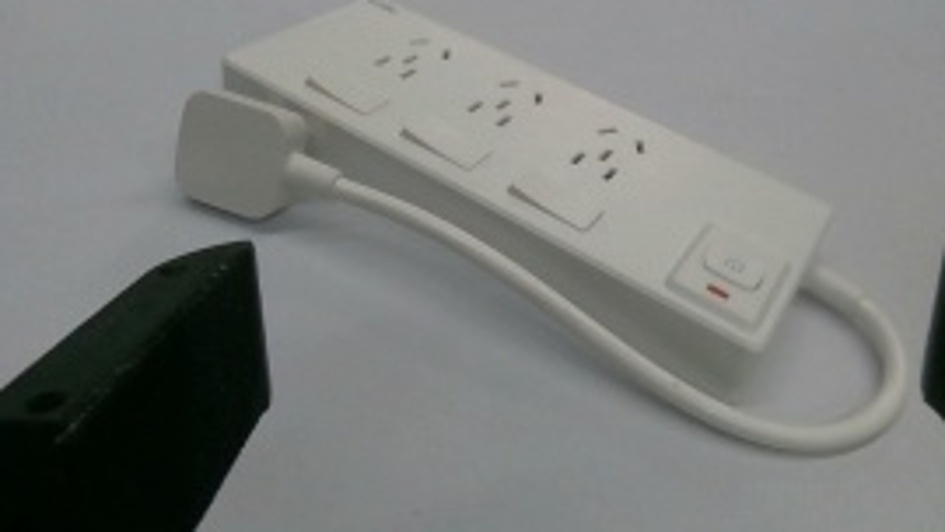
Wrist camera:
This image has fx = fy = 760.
For someone facing the camera, would it be right to tell them the power strip is on their right compared to the plug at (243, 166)? no
Suppose you trimmed away the right half of the picture. Would most of the plug remain? yes
If someone blew on the power strip from the side facing the middle of the photo, which way would it drift in the image, left or right? right
